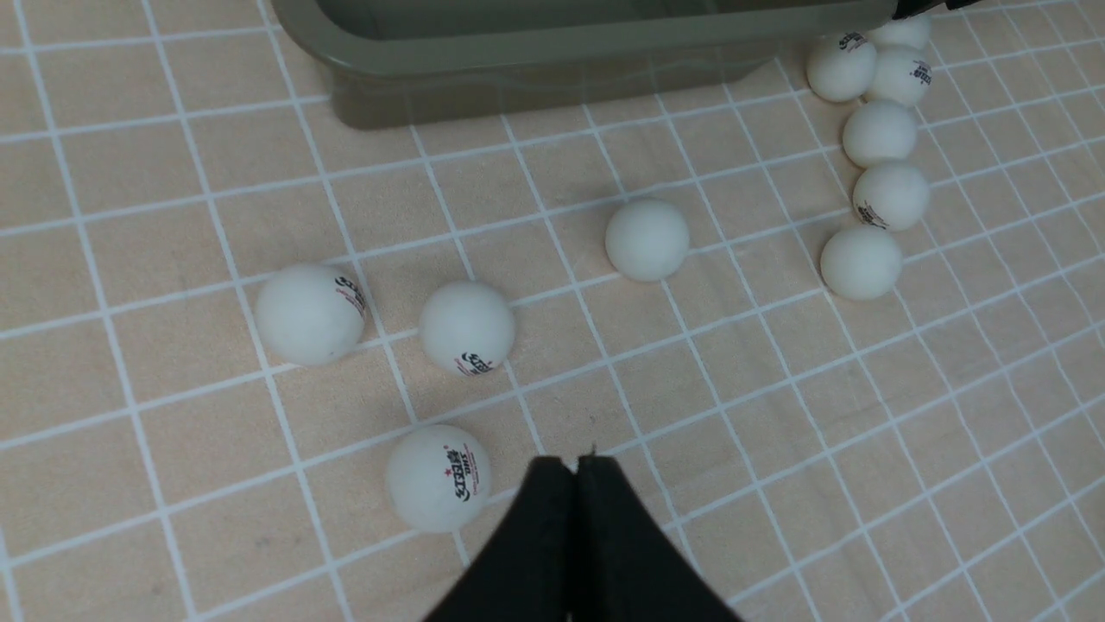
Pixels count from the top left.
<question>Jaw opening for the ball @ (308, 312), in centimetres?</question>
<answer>4.0 centimetres.</answer>
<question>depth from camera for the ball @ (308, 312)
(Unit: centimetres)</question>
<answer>28.9 centimetres.</answer>
